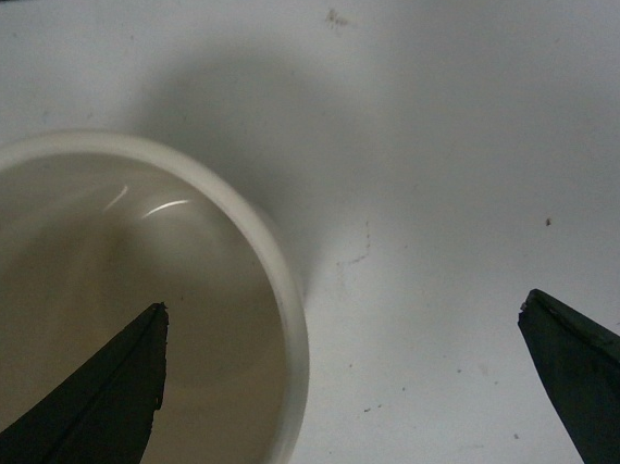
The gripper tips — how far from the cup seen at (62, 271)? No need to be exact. 10 cm
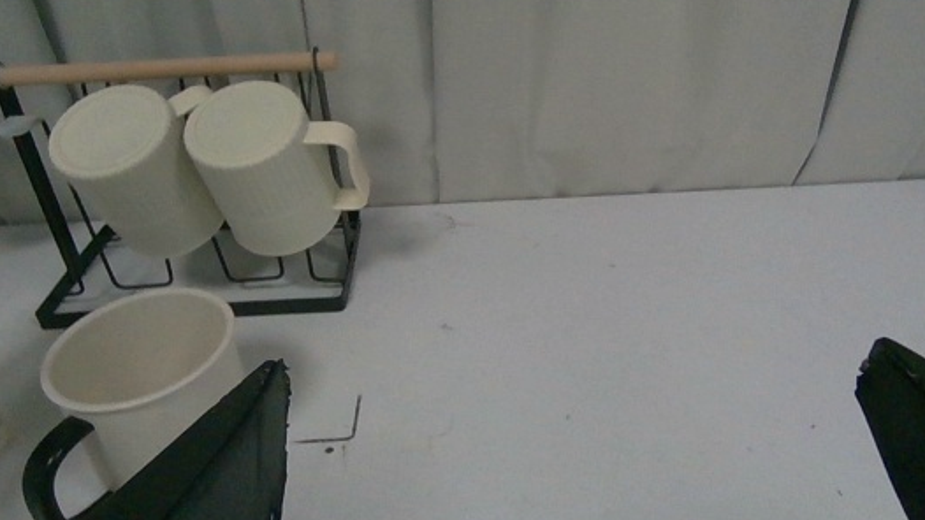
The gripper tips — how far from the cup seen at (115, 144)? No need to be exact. 40 cm
